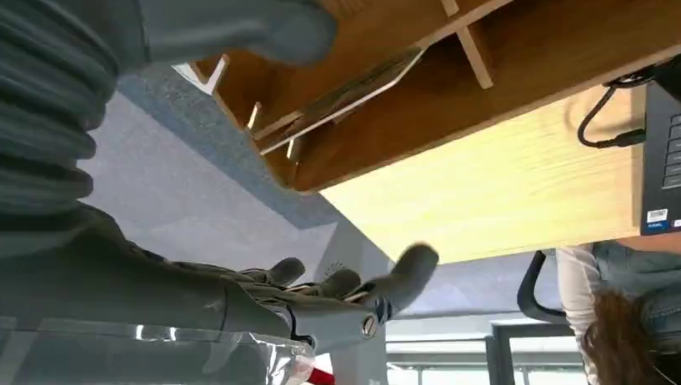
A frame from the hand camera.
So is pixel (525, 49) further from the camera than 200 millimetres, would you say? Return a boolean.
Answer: False
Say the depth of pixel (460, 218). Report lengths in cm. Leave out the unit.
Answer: 45.9
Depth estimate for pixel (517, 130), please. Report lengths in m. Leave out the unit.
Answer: 0.325
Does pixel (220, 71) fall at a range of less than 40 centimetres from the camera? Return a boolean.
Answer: True
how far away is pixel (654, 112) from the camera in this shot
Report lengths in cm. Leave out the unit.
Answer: 27.9
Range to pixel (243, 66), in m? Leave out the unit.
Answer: 0.178
